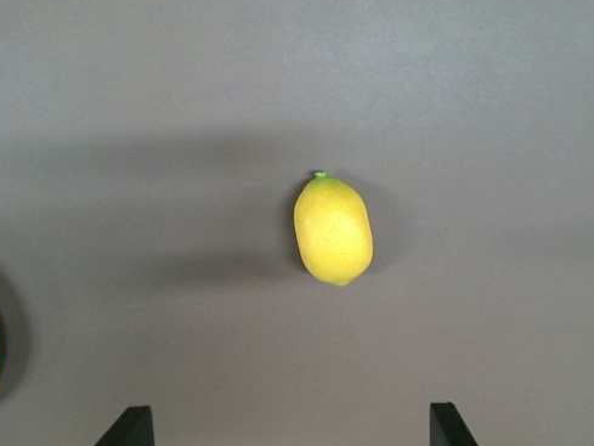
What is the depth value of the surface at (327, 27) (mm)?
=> Approximately 372 mm.
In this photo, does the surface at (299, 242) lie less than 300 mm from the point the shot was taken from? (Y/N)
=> N
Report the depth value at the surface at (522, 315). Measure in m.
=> 0.426 m.
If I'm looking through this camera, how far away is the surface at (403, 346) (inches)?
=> It's roughly 17.3 in from the lens.
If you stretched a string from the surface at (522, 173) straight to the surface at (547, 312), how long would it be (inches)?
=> About 5.4 in apart.
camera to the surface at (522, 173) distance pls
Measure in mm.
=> 394 mm.
